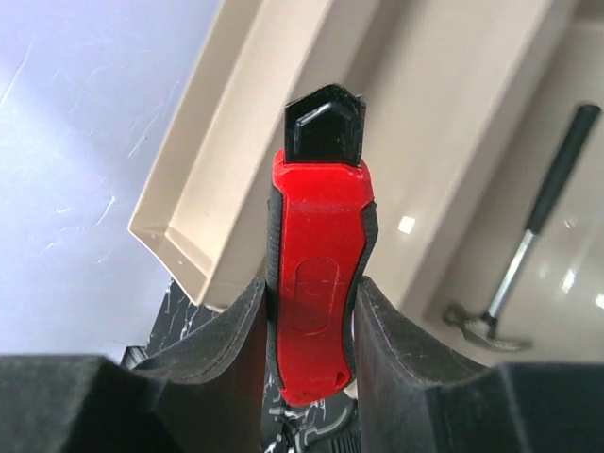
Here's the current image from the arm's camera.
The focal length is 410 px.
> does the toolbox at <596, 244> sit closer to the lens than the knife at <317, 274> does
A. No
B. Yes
A
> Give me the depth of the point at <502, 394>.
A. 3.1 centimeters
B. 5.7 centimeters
A
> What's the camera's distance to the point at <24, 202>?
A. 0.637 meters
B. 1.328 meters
A
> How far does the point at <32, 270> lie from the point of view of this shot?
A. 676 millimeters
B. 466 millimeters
A
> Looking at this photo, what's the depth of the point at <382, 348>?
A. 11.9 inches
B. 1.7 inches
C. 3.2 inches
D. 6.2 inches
C
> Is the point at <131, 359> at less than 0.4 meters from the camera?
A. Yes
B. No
B
